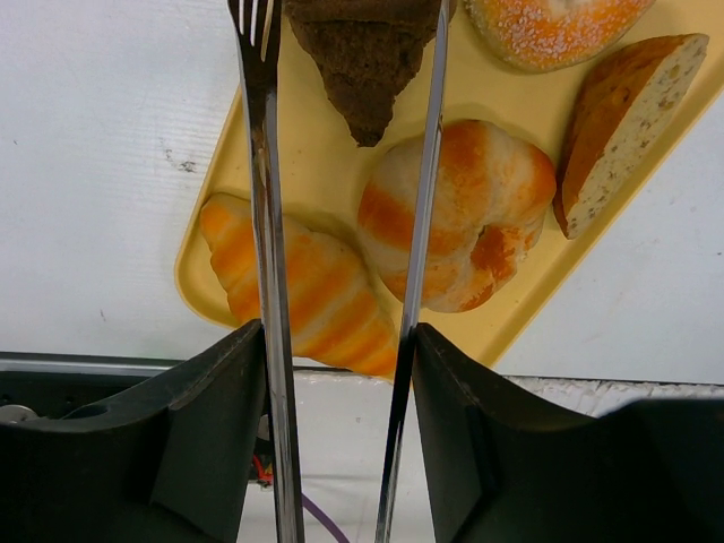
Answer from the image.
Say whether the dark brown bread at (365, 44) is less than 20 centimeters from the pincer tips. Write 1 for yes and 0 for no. 1
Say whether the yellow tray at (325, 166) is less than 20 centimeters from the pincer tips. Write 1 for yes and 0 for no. 1
